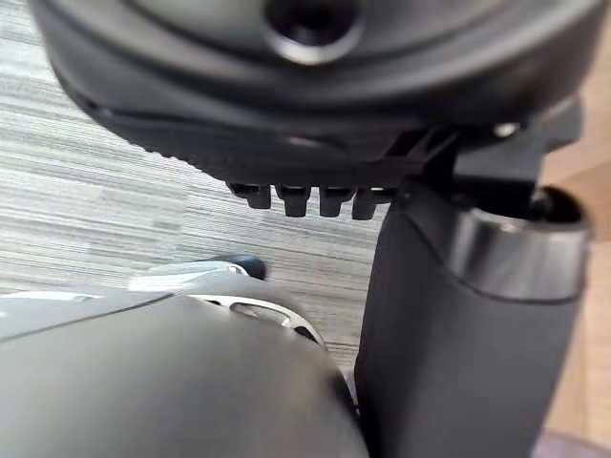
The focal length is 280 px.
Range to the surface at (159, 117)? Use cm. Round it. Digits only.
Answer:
5
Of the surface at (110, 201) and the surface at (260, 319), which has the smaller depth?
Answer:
surface at (260, 319)
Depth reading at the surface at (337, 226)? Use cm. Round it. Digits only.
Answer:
62
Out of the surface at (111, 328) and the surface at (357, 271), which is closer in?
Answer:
surface at (111, 328)
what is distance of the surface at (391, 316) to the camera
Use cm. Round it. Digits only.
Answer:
6
